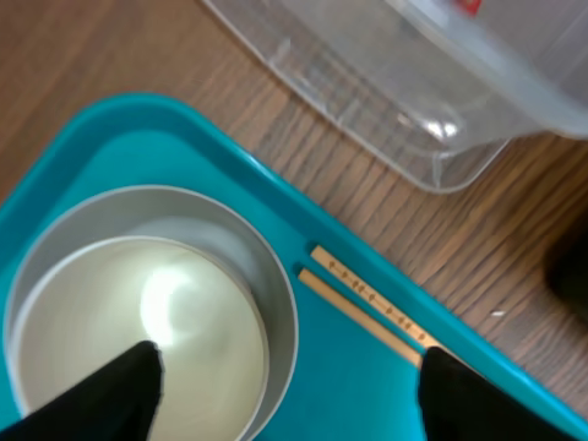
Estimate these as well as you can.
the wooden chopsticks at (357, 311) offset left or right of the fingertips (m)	right: 0.035
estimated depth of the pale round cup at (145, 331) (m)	0.206
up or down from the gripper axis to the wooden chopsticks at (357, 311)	down
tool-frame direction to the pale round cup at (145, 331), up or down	down
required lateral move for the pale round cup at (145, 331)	left
